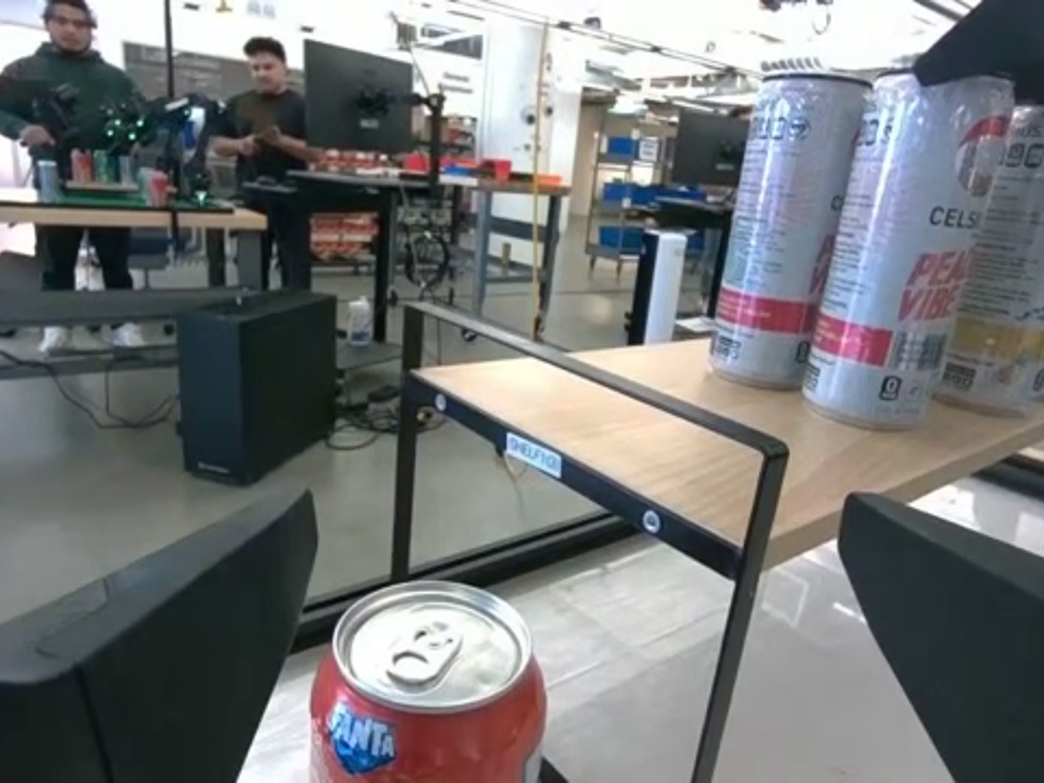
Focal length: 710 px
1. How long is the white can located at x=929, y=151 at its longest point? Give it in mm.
150
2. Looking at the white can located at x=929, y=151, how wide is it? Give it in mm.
58
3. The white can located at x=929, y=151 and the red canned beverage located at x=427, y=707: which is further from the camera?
white can
